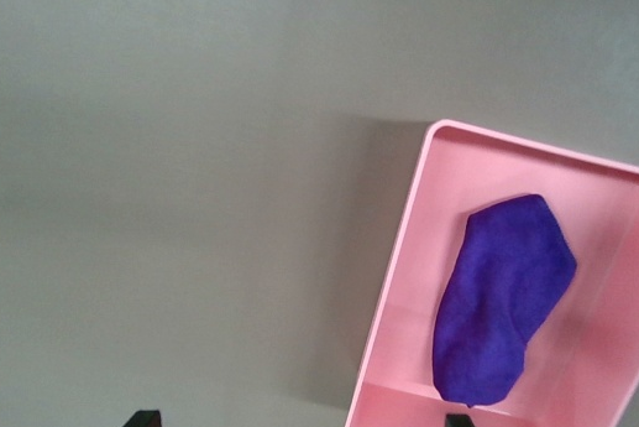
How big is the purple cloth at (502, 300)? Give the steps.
Real size ~ 23.0 cm
Edges: (469, 404), (537, 196)
Size in the image = sqrt((537 - 469)**2 + (404 - 196)**2) = 219 px
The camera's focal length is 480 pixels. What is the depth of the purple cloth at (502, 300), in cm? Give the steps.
Distance = focal length * real size / size in the image = 480 * 23.0 / 219 = 50.4 cm
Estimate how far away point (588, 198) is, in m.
0.465
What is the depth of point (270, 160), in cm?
47.5
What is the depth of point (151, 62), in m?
0.452
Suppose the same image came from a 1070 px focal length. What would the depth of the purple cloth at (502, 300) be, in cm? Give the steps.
Distance = focal length * real size / size in the image = 1070 * 23.0 / 219 = 112.4 cm
